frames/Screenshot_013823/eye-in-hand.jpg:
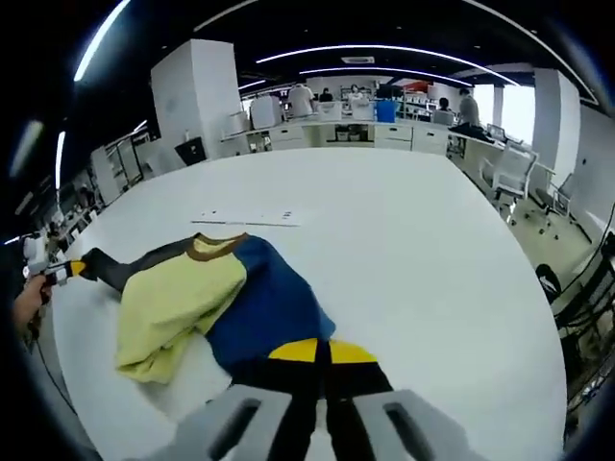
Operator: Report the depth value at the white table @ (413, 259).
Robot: 268 mm.
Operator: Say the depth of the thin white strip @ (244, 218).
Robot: 405 mm.
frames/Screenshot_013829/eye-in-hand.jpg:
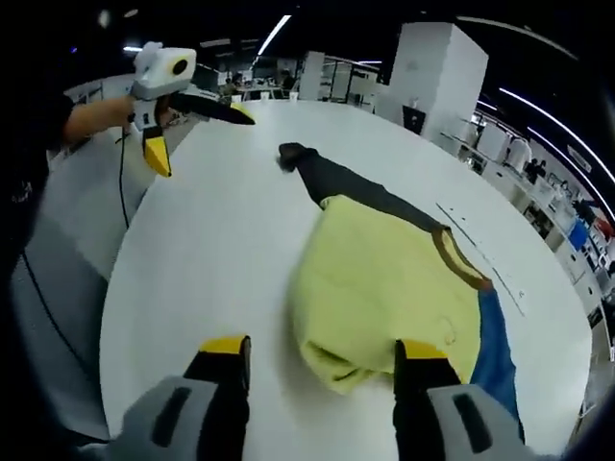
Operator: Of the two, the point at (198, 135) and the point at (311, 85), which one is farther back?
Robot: The point at (311, 85).
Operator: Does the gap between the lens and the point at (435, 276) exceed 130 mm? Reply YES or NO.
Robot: YES.
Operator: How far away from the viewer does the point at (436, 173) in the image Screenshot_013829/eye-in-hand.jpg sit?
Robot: 513 mm.
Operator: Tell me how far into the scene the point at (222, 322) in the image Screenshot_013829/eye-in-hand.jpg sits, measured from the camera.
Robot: 155 mm.
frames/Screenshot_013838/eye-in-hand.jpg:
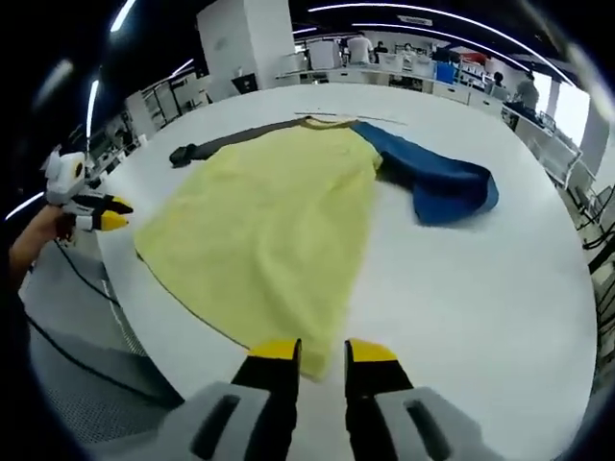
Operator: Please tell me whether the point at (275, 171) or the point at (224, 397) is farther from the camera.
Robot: The point at (275, 171).
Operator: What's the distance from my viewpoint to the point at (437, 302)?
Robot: 139 mm.
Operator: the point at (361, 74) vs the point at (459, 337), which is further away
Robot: The point at (361, 74).
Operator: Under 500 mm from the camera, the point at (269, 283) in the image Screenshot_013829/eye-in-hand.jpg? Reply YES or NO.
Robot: YES.
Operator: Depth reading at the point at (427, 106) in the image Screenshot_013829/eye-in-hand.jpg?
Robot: 1819 mm.
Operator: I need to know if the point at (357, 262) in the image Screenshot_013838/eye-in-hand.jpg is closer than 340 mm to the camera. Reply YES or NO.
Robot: YES.
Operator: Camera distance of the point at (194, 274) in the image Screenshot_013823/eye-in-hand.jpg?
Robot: 259 mm.
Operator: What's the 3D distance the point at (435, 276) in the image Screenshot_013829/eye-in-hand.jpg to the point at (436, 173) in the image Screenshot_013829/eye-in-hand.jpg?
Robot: 446 mm.
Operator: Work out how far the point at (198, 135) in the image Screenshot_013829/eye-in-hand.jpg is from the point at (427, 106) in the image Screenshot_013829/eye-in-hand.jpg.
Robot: 2597 mm.
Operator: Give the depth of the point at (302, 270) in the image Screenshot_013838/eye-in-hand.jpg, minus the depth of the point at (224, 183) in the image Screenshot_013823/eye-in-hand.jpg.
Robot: -438 mm.
